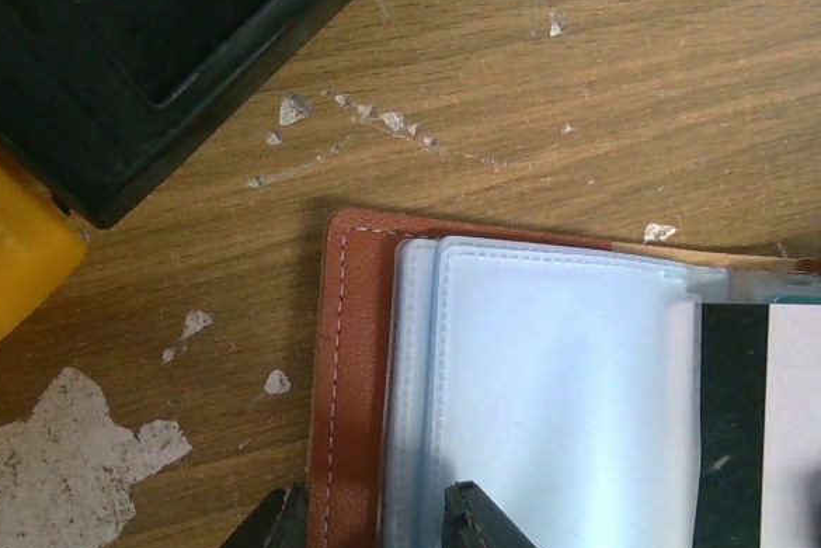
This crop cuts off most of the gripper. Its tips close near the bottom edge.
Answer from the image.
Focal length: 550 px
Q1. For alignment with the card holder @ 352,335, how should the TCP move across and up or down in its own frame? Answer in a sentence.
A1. The lateral and vertical move bringing the gripper in line with the card holder @ 352,335 is 4 mm left and 28 mm up.

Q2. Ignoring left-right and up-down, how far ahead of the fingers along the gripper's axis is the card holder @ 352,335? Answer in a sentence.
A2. Moving straight along its axis, the tool tip reaches the level of the card holder @ 352,335 after 18 mm.

